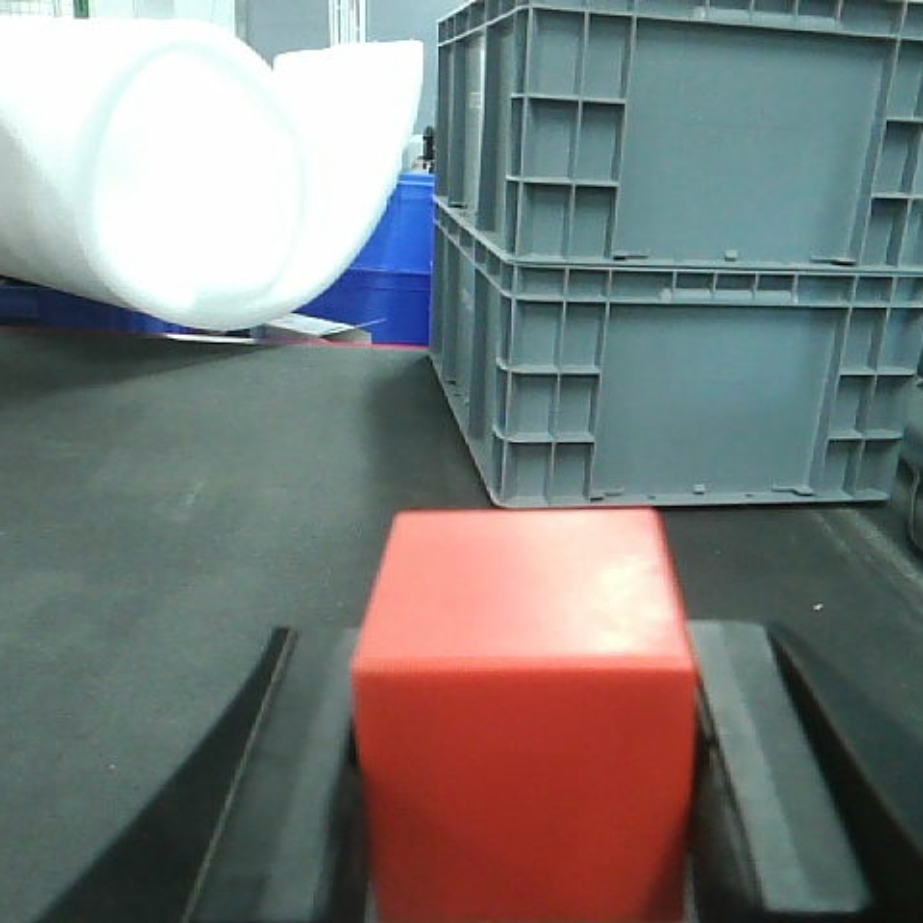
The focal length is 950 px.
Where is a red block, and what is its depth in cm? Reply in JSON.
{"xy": [527, 673], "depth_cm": 8.5}
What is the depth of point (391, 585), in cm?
9.8
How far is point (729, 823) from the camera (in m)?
0.08
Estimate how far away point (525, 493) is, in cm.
85.3
